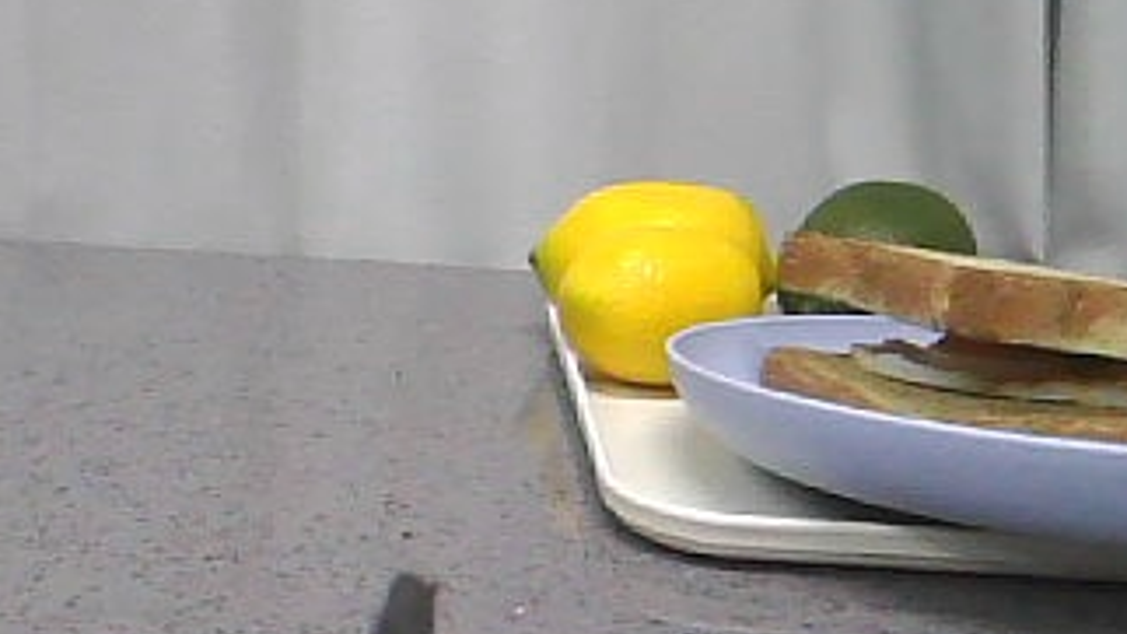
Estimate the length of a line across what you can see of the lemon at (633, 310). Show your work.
True size ≈ 6.4 cm
Opposite edges: (578, 355), (722, 238)
Apparent size = √((722 - 578)² + (355 - 238)²) = 186 px
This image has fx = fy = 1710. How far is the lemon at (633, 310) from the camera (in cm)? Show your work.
Depth = focal length · true size / apparent size = 1710 · 6.4 / 186 = 58.8 cm
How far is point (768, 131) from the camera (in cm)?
77.8
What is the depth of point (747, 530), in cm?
44.6
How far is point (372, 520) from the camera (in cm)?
47.5
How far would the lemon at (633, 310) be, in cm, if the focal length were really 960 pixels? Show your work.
Depth = focal length · true size / apparent size = 960 · 6.4 / 186 = 33.0 cm
